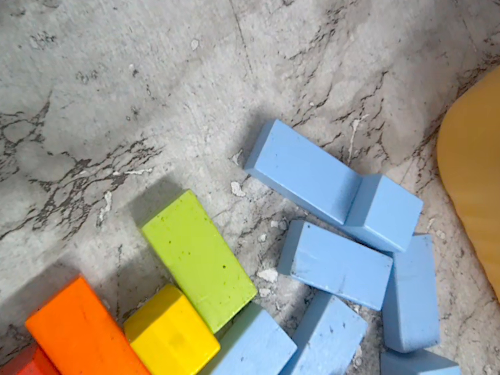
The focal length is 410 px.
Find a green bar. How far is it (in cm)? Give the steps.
Location: (180, 232)
Opposite edges: (164, 208), (236, 312)
Apparent size = √((236 − 164)² + (312 − 208)²) = 126 px
Real size ≈ 5.9 cm
Depth = focal length × real size ÷ apparent size = 410 × 5.9 ÷ 126 = 19.2 cm
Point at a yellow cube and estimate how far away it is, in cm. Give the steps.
Location: (172, 340)
Opposite edges: (142, 362), (200, 317)
Apparent size = √((200 − 142)² + (362 − 317)²) = 73 px
Real size ≈ 2.9 cm
Depth = focal length × real size ÷ apparent size = 410 × 2.9 ÷ 73 = 16.3 cm
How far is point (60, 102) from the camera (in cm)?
19.2
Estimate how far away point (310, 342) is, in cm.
21.1
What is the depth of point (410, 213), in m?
0.22
